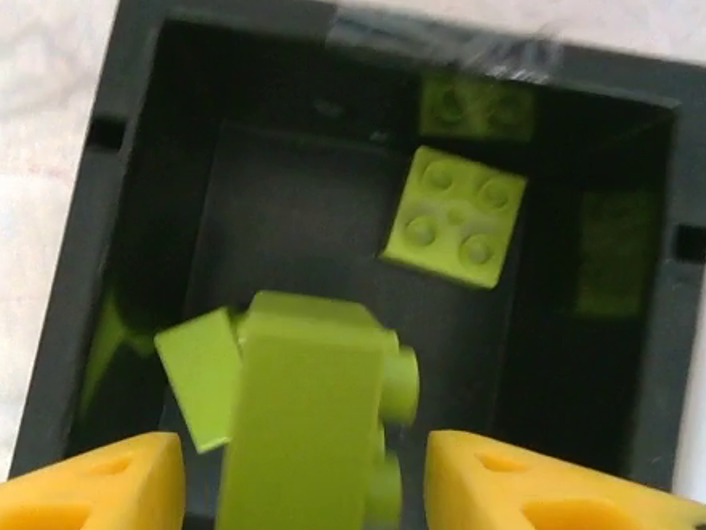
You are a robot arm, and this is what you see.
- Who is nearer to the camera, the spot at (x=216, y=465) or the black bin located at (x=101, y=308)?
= black bin located at (x=101, y=308)
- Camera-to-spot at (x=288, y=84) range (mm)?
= 148
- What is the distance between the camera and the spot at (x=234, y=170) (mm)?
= 192
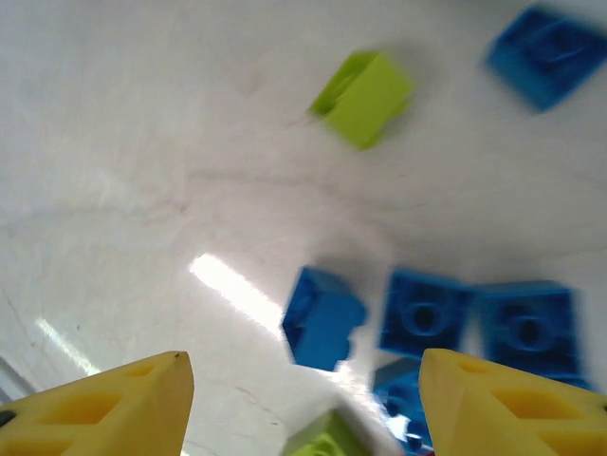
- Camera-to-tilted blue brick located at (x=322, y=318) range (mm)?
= 142
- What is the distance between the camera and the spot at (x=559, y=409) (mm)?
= 65
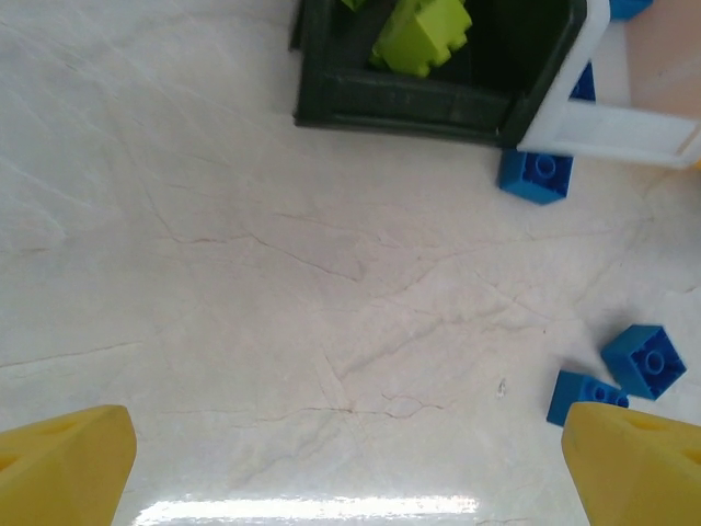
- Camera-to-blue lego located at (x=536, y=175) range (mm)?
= 238
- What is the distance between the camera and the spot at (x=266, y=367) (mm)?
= 212
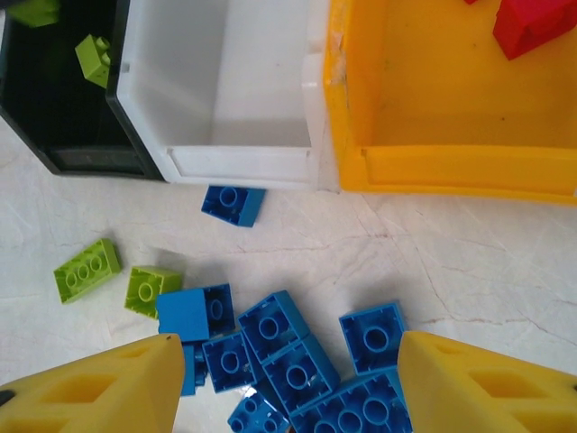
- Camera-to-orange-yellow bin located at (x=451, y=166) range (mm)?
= 162
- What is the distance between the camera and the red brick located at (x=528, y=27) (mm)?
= 165
